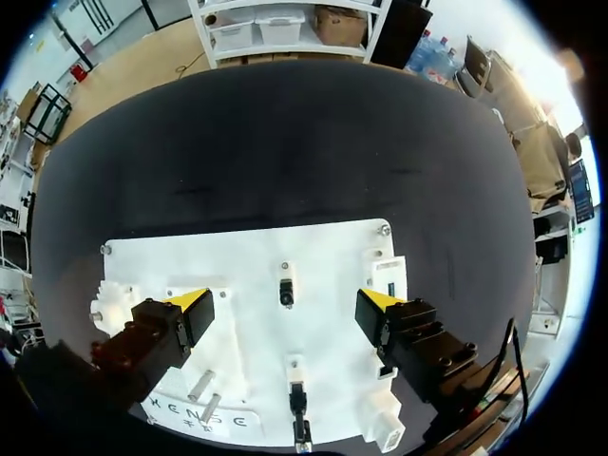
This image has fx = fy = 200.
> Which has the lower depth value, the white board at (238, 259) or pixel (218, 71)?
The white board at (238, 259)
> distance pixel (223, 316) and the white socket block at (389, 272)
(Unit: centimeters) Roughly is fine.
13cm
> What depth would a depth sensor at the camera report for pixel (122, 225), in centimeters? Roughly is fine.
16cm
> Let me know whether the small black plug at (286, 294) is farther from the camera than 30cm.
No
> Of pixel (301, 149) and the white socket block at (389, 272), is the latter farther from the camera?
No
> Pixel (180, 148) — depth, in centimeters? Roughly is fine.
17cm
